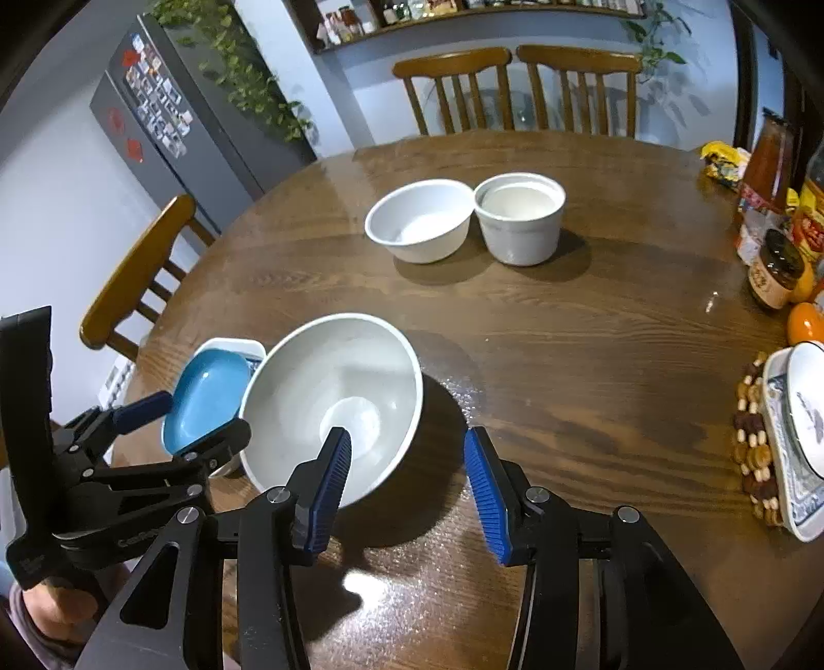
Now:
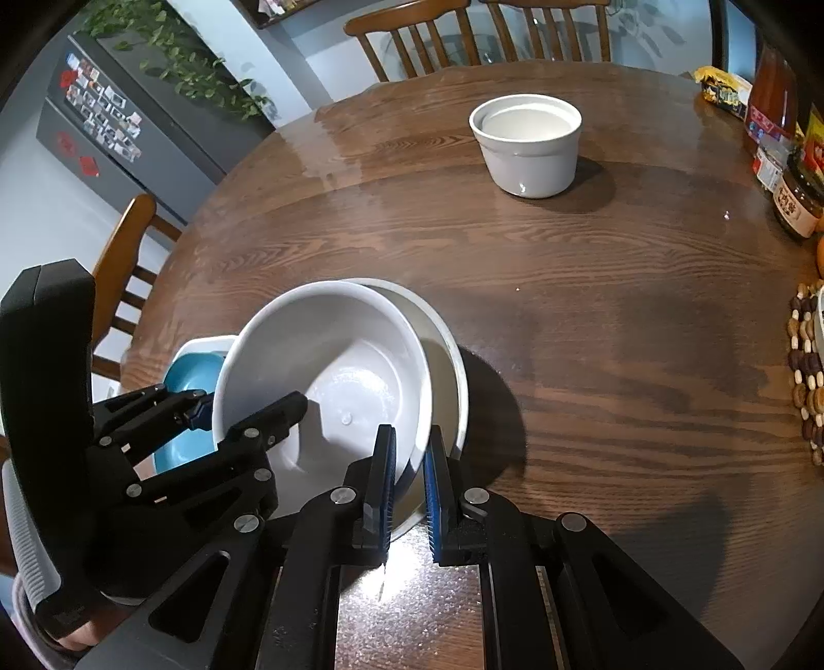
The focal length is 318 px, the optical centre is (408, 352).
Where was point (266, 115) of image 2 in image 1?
[308, 140]
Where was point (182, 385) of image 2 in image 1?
[200, 375]
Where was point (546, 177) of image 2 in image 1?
[529, 249]
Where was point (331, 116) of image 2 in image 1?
[368, 159]
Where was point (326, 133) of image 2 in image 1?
[360, 175]
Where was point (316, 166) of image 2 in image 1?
[346, 207]
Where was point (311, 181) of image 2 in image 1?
[339, 220]
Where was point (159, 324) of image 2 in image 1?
[183, 319]
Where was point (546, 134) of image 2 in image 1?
[534, 212]
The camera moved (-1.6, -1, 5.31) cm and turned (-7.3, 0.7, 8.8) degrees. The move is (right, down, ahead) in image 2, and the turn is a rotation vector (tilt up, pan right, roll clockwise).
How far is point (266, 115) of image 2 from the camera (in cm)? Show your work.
Match in image 1: (308, 140)
Lens distortion: too large to triangulate
Depth by eye ≈ 105.2 cm
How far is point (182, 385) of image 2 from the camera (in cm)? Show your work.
Match in image 1: (200, 375)
Lens distortion: too large to triangulate
Depth by eye ≈ 26.0 cm
